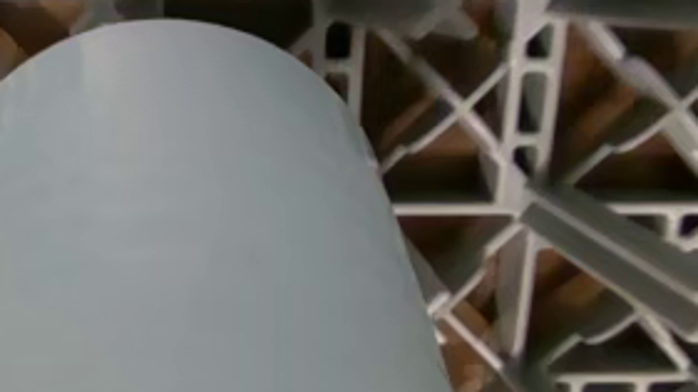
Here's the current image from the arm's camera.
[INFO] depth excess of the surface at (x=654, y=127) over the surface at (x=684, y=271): 0.053 metres
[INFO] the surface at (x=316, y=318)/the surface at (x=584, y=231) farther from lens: the surface at (x=584, y=231)
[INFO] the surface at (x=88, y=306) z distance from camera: 0.075 metres
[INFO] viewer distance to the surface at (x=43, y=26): 0.195 metres
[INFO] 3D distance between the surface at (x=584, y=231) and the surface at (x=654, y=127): 0.038 metres
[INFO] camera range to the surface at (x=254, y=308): 0.079 metres
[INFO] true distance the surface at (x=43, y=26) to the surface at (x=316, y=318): 0.146 metres
